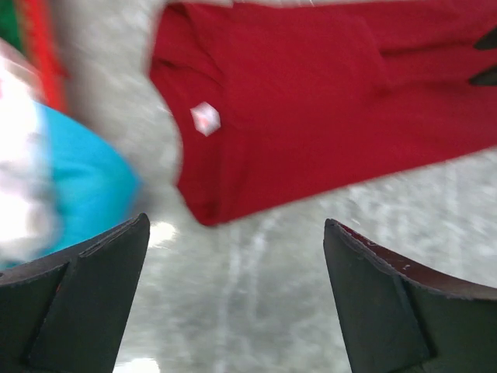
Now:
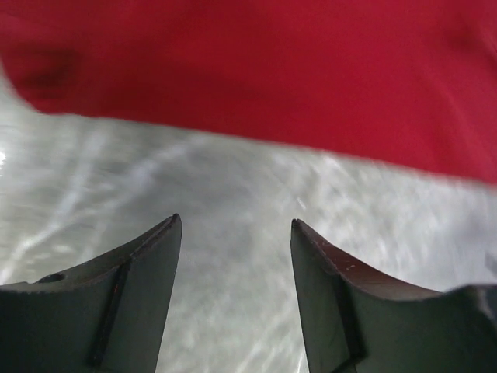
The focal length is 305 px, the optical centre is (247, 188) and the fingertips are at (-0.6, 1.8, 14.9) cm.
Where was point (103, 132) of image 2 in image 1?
[237, 227]
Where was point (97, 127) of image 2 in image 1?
[233, 226]
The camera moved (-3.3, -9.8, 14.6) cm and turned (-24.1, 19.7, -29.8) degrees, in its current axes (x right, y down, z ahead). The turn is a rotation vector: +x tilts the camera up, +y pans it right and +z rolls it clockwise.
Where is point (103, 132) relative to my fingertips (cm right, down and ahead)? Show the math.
Same point in image 1: (237, 227)
Lens distortion: small
Corrected for the turn = (237, 227) rotated by (24.1, -19.7, 29.8) degrees = (142, 57)
Shift in y = 57 − 132 = -75 px
Pixels from centre = 57 − 188 = -131 px
Depth = (focal length × move down − pixels from centre × move ahead) ÷ shift = (305 × (-9.8) − (-131) × 14.6) ÷ (-75) = (-2989 − (-1912.6)) ÷ (-75) = -1076.4 ÷ (-75) = 14.4 cm
Right of the camera = (x − centre x) × depth ÷ focal length = (103 − 247) × 14.4 ÷ 305 = -6.8 cm
Down from the camera = (y − centre y) × depth ÷ focal length = (132 − 188) × 14.4 ÷ 305 = -2.6 cm
Offset = (right, down, depth) − fingertips = (-6.8, -2.6, 14.4) − (-0.6, 1.8, 14.9) = (-6.2, -4.4, -0.5) cm
Between the fingers? no
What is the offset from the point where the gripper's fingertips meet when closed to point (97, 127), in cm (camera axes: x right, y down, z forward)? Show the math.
Same point in image 1: (233, 226)
Lens distortion: small
Corrected for the turn = (233, 226) rotated by (24.1, -19.7, 29.8) degrees = (138, 53)
Shift in y = 53 − 127 = -74 px
Pixels from centre = 53 − 188 = -135 px
Depth = (focal length × move down − pixels from centre × move ahead) ÷ shift = (305 × (-9.8) − (-135) × 14.6) ÷ (-74) = (-2989 − (-1971)) ÷ (-74) = -1018 ÷ (-74) = 13.8 cm
Right of the camera = (x − centre x) × depth ÷ focal length = (97 − 247) × 13.8 ÷ 305 = -6.8 cm
Down from the camera = (y − centre y) × depth ÷ focal length = (127 − 188) × 13.8 ÷ 305 = -2.8 cm
Offset = (right, down, depth) − fingertips = (-6.8, -2.8, 13.8) − (-0.6, 1.8, 14.9) = (-6.2, -4.6, -1.1) cm
Between the fingers? no
